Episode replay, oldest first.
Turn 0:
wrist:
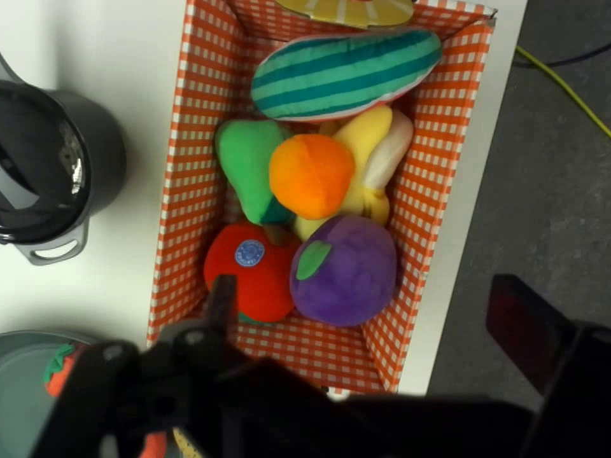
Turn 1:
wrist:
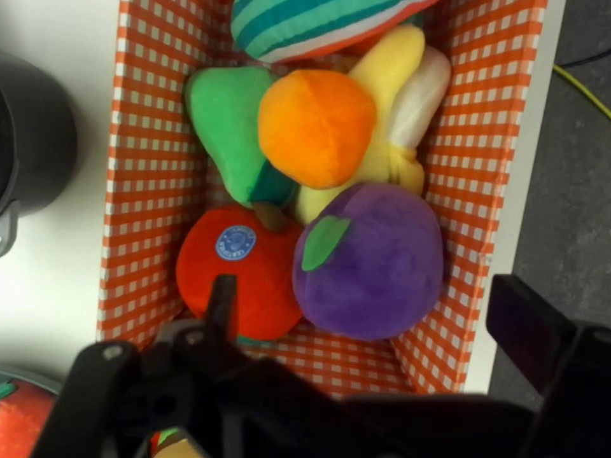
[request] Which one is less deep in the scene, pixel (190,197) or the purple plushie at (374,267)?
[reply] The purple plushie at (374,267)
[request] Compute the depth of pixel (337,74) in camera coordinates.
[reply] ~21.4 cm
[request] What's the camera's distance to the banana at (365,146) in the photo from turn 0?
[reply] ~31.6 cm
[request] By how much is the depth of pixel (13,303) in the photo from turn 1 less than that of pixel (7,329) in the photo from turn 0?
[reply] 10.9 cm
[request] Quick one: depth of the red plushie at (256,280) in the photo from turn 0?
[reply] ~33.5 cm
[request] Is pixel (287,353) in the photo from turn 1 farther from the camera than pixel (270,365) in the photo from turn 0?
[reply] Yep
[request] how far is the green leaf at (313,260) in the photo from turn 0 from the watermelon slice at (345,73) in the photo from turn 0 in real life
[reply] ~11.3 cm
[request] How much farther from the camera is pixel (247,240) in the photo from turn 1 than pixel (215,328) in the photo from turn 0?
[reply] 11.9 cm
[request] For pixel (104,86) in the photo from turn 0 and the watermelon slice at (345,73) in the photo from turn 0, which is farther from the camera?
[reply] Pixel (104,86) in the photo from turn 0
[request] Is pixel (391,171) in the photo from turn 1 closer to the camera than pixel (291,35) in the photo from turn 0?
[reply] Yep
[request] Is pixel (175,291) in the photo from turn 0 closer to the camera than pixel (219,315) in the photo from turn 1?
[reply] Nope
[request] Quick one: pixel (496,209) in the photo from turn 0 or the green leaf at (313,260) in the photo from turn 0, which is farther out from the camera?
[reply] Pixel (496,209) in the photo from turn 0
